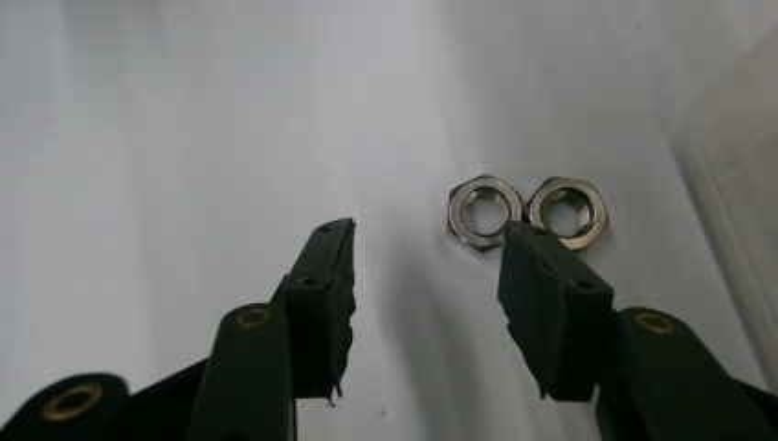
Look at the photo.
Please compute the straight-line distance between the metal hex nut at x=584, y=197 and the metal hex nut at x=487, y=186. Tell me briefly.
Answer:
approx 0.028 m
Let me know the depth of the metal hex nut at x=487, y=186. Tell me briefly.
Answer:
The camera is 0.124 m from the metal hex nut at x=487, y=186.
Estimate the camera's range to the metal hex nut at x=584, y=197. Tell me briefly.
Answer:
Around 0.118 m.
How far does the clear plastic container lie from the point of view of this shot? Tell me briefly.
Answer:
Its depth is about 0.124 m.
